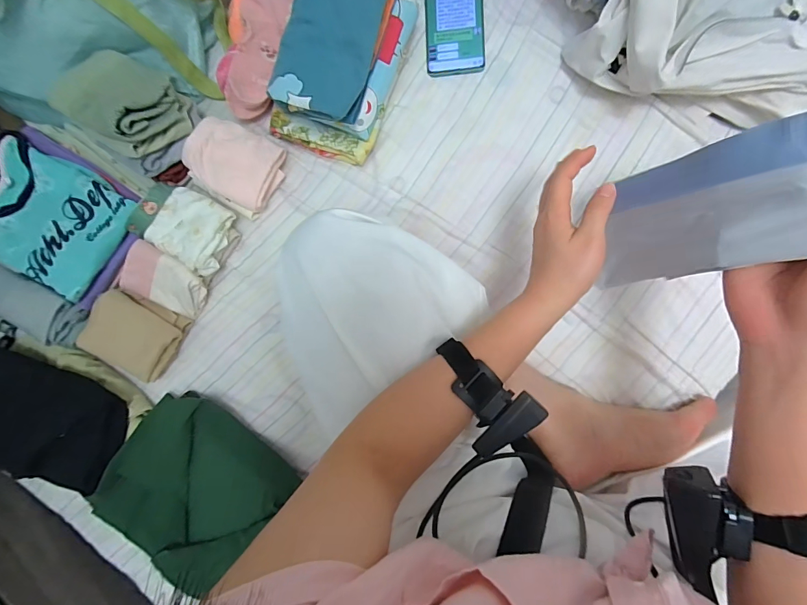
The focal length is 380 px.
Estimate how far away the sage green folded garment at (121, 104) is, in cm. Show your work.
Endpoints: (74, 67), (181, 138)
Actual size: about 14.9 cm
Apparent size = sqrt((181 - 74)^2 + (138 - 67)^2) = 128 px
Depth = focal length * actual size / apparent size = 380 * 14.9 / 128 = 44.2 cm
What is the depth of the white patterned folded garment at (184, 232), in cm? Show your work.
Endpoints: (150, 223), (219, 268)
Actual size: about 10.7 cm
Apparent size = sqrt((219 - 150)^2 + (268 - 223)^2) = 82 px
Depth = focal length * actual size / apparent size = 380 * 10.7 / 82 = 49.6 cm
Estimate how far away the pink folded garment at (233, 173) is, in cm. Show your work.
Endpoints: (190, 134), (275, 190)
Actual size: about 12.9 cm
Apparent size = sqrt((275 - 190)^2 + (190 - 134)^2) = 102 px
Depth = focal length * actual size / apparent size = 380 * 12.9 / 102 = 48.1 cm
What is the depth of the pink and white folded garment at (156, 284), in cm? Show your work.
Endpoints: (123, 263), (206, 300)
Actual size: about 11.6 cm
Apparent size = sqrt((206 - 123)^2 + (300 - 263)^2) = 91 px
Depth = focal length * actual size / apparent size = 380 * 11.6 / 91 = 48.4 cm
